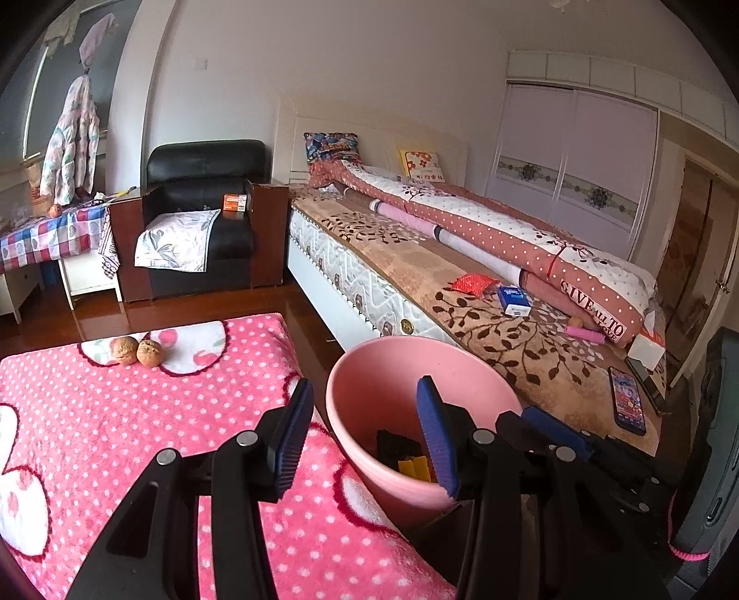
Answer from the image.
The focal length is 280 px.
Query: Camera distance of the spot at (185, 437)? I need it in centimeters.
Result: 21.9cm.
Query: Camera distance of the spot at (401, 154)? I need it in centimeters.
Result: 200.9cm.
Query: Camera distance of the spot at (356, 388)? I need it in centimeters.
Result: 34.0cm.
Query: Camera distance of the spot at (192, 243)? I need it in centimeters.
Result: 109.9cm.
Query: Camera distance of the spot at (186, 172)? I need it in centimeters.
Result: 132.4cm.
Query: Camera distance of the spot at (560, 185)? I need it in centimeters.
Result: 204.0cm.
